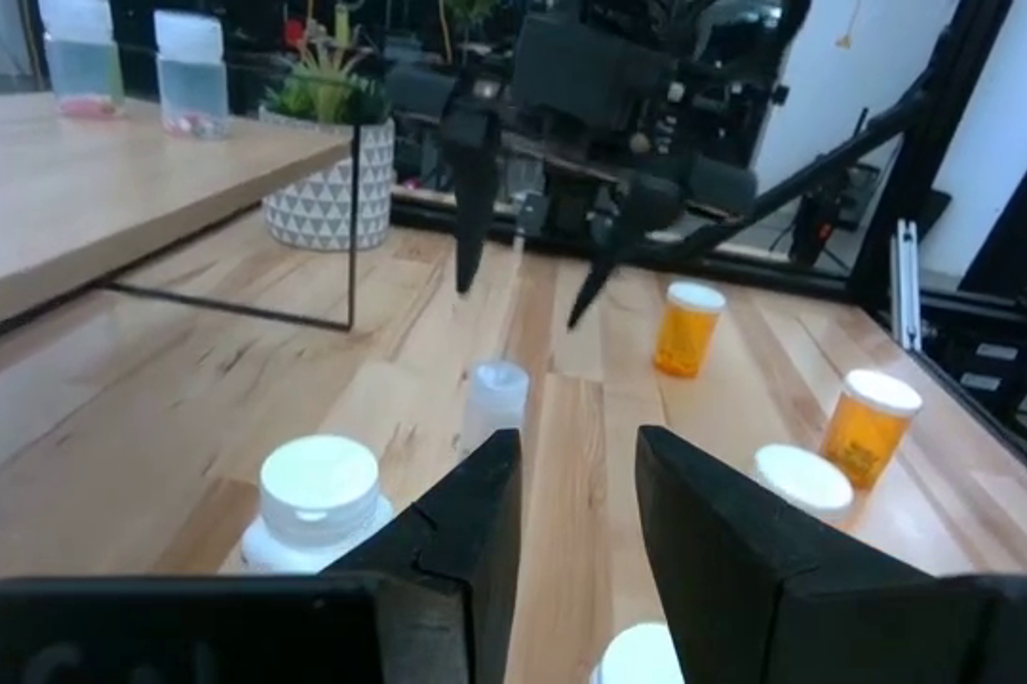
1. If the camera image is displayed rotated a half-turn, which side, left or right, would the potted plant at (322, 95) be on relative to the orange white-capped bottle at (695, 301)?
right
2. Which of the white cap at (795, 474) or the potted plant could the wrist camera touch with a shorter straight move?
the white cap
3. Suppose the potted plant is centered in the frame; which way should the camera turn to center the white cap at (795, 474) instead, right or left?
right
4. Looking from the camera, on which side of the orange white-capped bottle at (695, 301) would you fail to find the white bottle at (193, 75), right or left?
right
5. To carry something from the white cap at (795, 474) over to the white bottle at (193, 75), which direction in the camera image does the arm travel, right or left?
left
